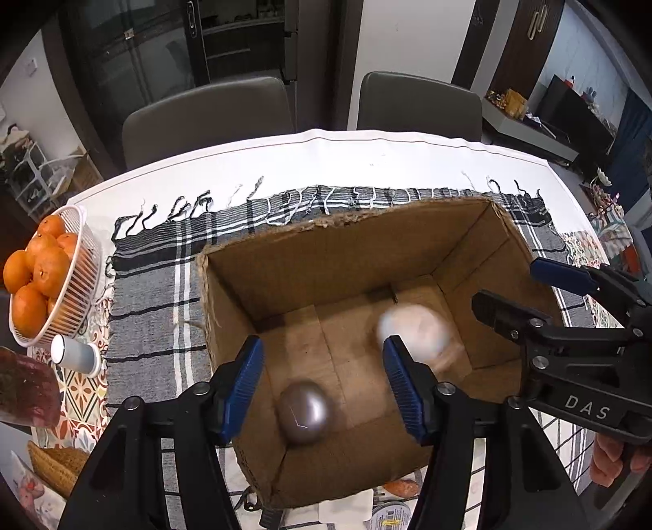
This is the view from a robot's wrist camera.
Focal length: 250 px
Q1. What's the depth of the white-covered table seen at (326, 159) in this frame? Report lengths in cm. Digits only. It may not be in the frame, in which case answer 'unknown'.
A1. 39.8

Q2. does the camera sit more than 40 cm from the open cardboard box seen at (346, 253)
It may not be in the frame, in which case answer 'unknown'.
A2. no

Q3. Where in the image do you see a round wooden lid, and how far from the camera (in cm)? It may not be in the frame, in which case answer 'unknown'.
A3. unknown

